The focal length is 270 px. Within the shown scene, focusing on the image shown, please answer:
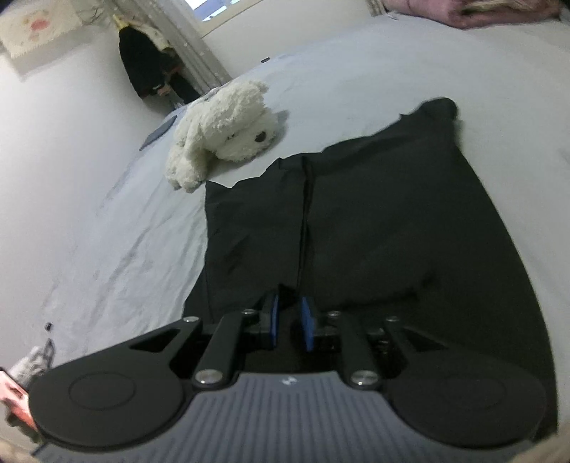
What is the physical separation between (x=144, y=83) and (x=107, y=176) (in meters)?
0.90

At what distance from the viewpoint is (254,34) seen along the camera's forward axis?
5.814 feet

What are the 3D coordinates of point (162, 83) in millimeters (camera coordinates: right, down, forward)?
(-1095, -1336, 1861)

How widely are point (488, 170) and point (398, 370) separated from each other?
19.3cm

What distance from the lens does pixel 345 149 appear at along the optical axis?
269 millimetres

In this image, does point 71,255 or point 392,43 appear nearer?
point 392,43

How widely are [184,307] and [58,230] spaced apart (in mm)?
1561

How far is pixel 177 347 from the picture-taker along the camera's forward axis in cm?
7.1

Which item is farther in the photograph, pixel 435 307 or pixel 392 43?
pixel 392 43

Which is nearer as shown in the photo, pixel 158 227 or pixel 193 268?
pixel 193 268

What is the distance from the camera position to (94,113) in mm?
1477

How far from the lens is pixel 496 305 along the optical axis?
103mm

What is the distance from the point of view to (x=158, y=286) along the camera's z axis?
0.30m

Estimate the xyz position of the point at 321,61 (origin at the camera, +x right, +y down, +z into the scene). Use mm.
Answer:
(95, -482, 614)

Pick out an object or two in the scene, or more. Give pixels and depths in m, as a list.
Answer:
- black garment (392,232): 0.180 m
- white plush dog (228,132): 0.364 m

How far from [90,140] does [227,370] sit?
209.3cm

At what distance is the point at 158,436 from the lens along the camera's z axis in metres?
0.04

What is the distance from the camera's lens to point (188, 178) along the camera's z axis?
1.355ft
